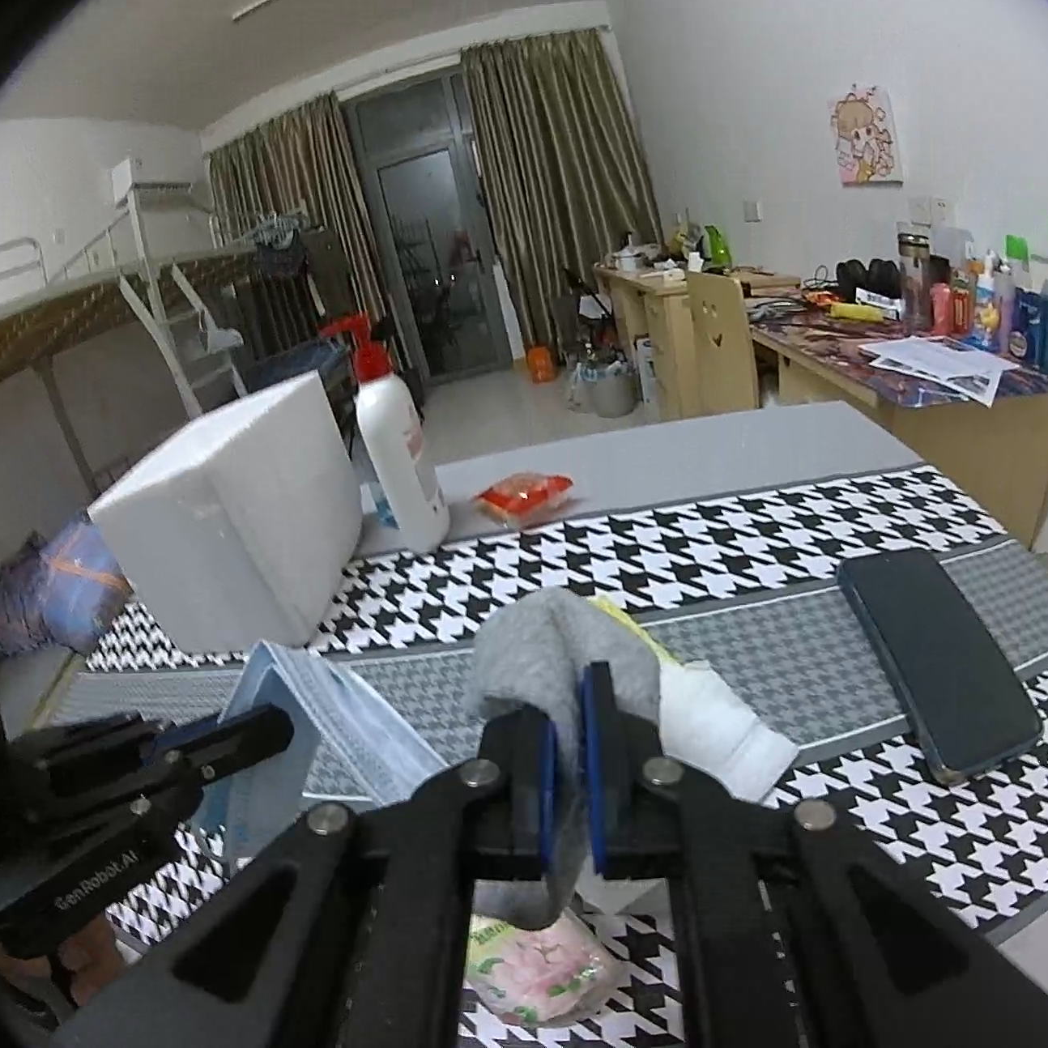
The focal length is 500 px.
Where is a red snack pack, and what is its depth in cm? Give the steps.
Position in the image: (515, 501)
Edge pixels: (489, 515), (566, 477)
Size in the image = √((566 - 489)² + (515 - 477)²) = 86 px
Actual size ≈ 7.4 cm
Distance = focal length · actual size / size in the image = 500 · 7.4 / 86 = 43.0 cm
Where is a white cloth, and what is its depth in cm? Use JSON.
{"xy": [713, 731], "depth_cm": 20.7}
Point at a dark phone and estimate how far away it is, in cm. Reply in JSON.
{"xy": [969, 709], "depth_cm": 17.6}
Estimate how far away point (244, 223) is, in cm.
267.9
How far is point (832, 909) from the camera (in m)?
0.044
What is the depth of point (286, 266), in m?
2.238
